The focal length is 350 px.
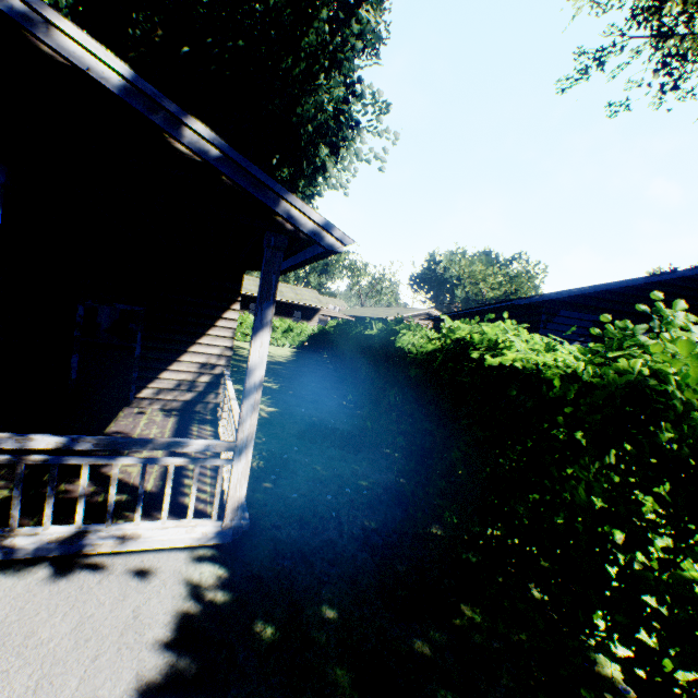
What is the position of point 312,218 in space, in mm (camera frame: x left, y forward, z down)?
(353, 3371, -1259)

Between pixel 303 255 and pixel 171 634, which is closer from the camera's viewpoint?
pixel 171 634

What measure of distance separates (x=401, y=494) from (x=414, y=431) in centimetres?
102

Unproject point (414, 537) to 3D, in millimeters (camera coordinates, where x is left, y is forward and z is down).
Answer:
(-902, 4770, 2571)

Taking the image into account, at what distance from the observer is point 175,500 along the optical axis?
4.58 meters

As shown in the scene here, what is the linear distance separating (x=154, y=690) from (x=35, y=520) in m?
2.47

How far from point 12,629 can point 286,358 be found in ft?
67.0

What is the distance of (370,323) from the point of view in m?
11.3

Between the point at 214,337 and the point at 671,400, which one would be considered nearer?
the point at 671,400

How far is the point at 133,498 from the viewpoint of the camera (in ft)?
14.6

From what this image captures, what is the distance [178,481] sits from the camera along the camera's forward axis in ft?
16.6

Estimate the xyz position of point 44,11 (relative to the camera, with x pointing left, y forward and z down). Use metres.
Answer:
(2.18, 2.49, -2.41)

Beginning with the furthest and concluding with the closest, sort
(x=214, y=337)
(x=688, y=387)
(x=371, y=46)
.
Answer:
(x=371, y=46)
(x=214, y=337)
(x=688, y=387)

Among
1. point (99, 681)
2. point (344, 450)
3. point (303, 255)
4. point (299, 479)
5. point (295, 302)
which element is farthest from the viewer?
point (295, 302)

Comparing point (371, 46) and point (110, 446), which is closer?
point (110, 446)

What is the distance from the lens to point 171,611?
10.1 ft

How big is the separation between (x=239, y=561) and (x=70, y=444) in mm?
2109

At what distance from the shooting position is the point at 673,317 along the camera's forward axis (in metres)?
2.20

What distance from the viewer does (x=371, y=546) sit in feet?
14.4

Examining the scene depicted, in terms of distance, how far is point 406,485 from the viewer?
17.7ft

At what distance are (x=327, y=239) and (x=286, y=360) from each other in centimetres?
1877

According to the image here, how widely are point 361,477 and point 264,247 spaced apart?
4.56 m

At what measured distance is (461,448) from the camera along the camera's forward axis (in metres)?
3.60
